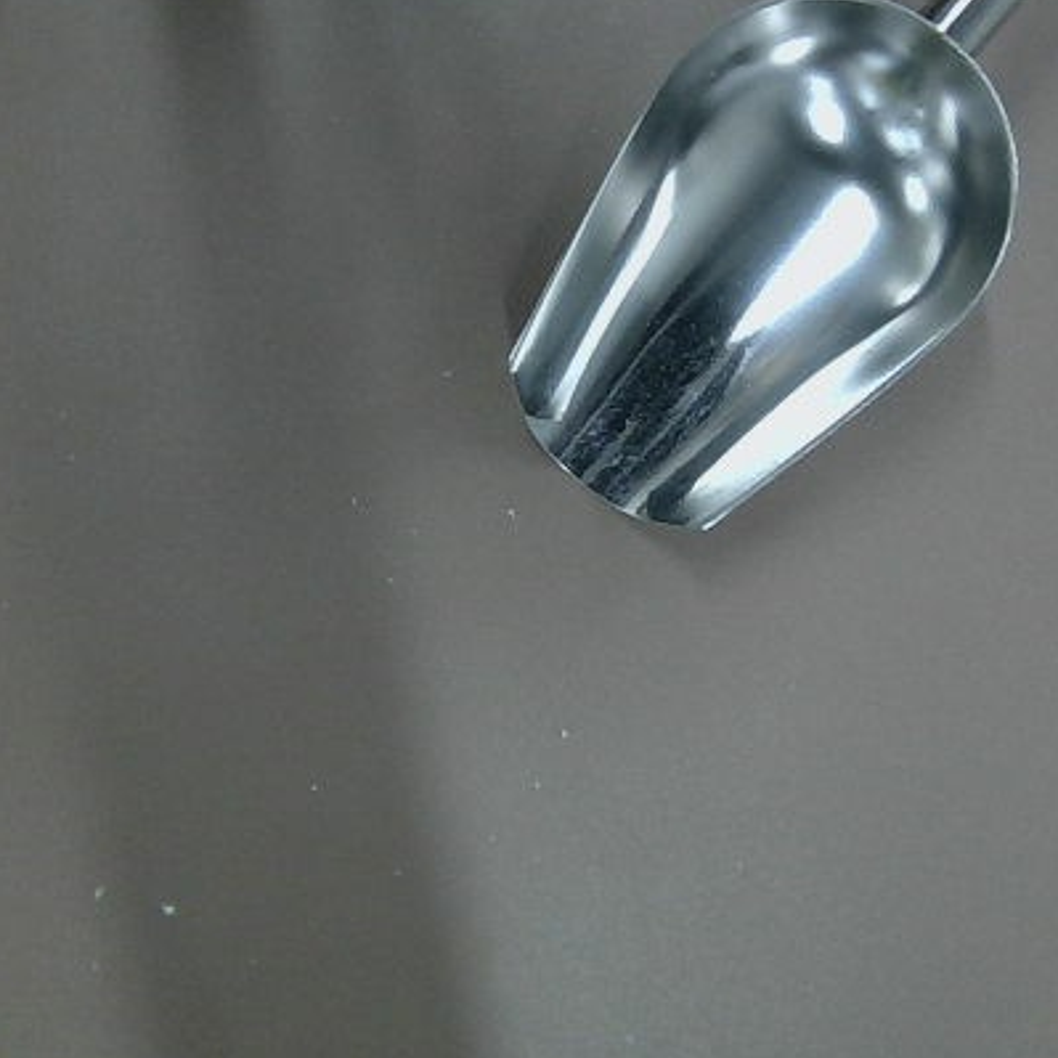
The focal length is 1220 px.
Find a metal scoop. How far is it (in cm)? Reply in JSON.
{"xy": [767, 324], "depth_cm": 32.5}
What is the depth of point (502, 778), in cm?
34.0
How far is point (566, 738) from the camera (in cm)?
34.1
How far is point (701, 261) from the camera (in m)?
0.324
